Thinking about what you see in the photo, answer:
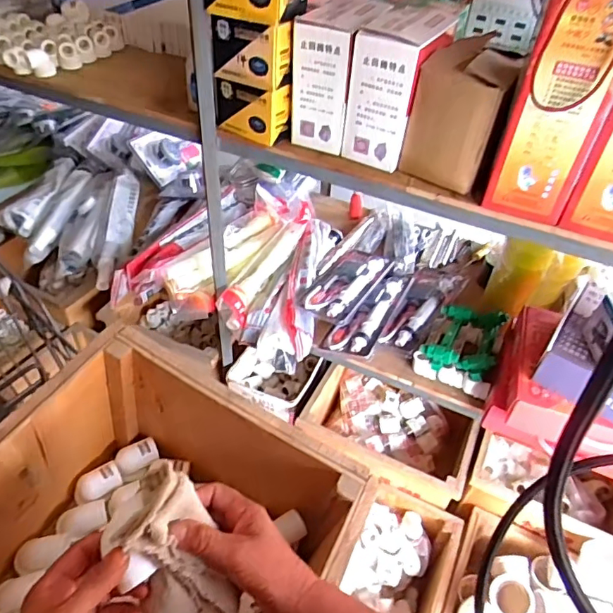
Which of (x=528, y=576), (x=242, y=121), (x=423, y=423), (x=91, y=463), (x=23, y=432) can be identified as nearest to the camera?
(x=23, y=432)

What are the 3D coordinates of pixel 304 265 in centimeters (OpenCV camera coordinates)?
(-0.4, -10.3, 127.1)

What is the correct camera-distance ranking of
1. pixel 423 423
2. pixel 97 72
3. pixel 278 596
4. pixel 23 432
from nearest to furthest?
pixel 278 596 → pixel 23 432 → pixel 97 72 → pixel 423 423

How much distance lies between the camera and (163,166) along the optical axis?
1455mm

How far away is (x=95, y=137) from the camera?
4.873ft

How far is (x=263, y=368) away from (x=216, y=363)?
174mm

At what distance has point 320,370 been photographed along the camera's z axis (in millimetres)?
1419

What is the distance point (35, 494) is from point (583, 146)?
0.80 metres

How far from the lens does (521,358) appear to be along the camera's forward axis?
107.0 centimetres

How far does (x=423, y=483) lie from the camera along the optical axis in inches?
51.43

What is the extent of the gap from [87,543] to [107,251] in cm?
99.4

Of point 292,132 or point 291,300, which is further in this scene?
point 291,300

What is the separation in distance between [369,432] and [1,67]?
1243mm

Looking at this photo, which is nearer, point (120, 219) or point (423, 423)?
point (120, 219)

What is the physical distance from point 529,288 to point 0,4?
1.31 metres

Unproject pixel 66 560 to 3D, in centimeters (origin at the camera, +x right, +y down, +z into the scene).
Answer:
(-19.5, 20.6, 40.5)

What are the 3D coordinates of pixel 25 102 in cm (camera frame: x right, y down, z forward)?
(-93.5, -67.7, 165.5)

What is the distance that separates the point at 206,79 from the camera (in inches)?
32.06

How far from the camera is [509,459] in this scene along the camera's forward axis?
4.880 feet

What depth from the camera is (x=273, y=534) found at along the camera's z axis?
1.370 feet

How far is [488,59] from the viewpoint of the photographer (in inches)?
26.60

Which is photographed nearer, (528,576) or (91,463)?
(91,463)

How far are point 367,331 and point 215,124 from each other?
0.57 m
